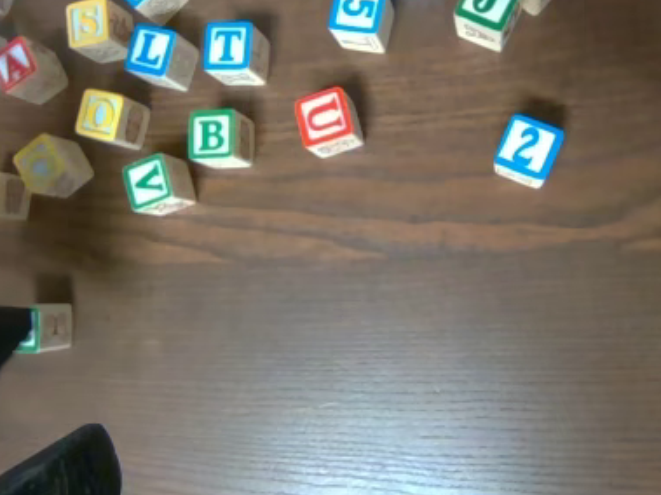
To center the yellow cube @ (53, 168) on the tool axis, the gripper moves 21.7 centimeters left and 3.4 centimeters down.
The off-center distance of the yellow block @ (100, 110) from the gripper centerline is 18.3 centimeters left.
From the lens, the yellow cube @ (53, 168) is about 36.6 centimeters away.
